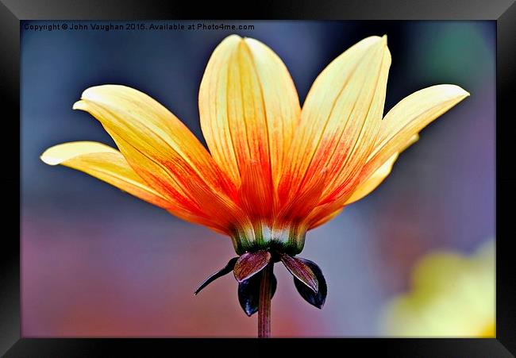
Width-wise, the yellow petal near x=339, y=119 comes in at 0.6 in.
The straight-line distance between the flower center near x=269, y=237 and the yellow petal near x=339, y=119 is 1.1 in.
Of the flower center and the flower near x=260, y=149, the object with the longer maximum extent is the flower.
